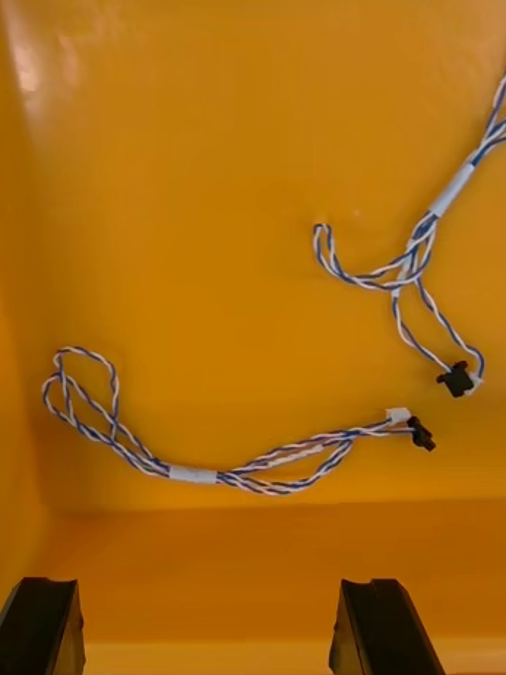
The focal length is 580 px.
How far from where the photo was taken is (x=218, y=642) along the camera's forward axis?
0.647 feet

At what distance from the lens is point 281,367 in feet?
0.752

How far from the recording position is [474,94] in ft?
0.635

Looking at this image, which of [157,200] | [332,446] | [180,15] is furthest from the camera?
[332,446]

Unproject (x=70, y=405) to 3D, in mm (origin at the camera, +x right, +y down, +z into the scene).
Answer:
(-74, 28, 231)

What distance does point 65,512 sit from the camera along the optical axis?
25.4 centimetres

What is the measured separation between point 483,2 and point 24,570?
0.262 m

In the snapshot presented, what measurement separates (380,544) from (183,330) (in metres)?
0.115

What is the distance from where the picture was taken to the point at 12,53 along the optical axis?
7.39 inches

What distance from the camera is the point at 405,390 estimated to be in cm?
23.3

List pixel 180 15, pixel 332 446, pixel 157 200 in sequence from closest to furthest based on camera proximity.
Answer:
pixel 180 15 → pixel 157 200 → pixel 332 446

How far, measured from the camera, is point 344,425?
0.239 m

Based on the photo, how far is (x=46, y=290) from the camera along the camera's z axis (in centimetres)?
21.7

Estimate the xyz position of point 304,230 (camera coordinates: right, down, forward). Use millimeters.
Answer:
(18, -39, 210)

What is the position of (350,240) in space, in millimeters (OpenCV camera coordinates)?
(35, -35, 211)

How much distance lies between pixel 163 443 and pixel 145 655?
78 millimetres

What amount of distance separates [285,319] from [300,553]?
9.3 centimetres

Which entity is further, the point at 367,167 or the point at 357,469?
the point at 357,469

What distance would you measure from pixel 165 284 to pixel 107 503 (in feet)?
0.343

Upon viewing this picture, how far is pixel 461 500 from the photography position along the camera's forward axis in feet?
0.827

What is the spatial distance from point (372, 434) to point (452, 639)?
73 mm

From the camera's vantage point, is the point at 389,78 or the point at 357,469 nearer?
the point at 389,78
